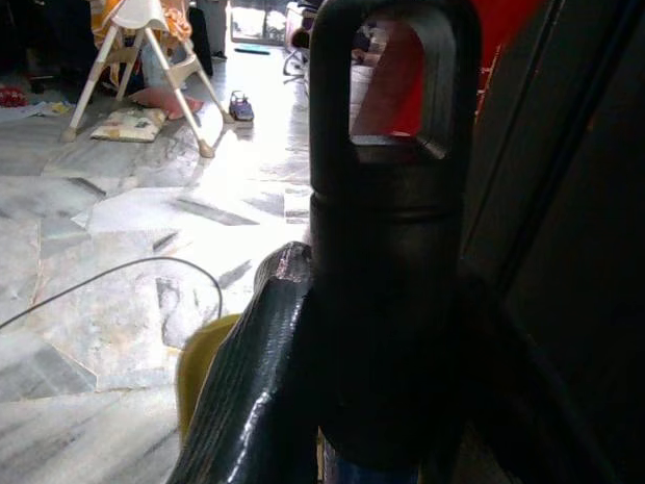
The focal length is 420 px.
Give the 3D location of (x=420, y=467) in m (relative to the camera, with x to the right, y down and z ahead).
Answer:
(0.018, 0.042, 0.079)

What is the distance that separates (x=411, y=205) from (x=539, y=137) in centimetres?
46.2

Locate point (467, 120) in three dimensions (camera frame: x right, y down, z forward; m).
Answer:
(0.021, -0.018, 0.062)

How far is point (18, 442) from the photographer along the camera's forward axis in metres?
0.82

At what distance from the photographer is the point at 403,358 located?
2.67 inches

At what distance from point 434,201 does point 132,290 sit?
1257 millimetres

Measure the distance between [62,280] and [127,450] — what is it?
0.58 metres

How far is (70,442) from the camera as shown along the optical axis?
2.718 feet

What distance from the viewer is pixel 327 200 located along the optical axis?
0.06 meters

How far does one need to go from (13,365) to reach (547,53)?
3.787 ft

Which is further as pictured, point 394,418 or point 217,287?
point 217,287

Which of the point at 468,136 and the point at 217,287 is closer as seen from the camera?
the point at 468,136

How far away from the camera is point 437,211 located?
6.1cm

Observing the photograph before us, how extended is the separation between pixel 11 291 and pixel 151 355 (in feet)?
1.50

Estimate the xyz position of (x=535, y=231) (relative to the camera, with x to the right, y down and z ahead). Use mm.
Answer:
(260, -13, 513)

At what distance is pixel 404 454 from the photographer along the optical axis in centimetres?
7.7

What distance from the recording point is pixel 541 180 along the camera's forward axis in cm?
48.3

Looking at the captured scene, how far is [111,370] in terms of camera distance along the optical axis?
967mm

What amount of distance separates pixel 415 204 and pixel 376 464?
5.0 centimetres

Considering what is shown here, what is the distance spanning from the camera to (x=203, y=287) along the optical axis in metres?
1.23

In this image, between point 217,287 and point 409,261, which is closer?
point 409,261
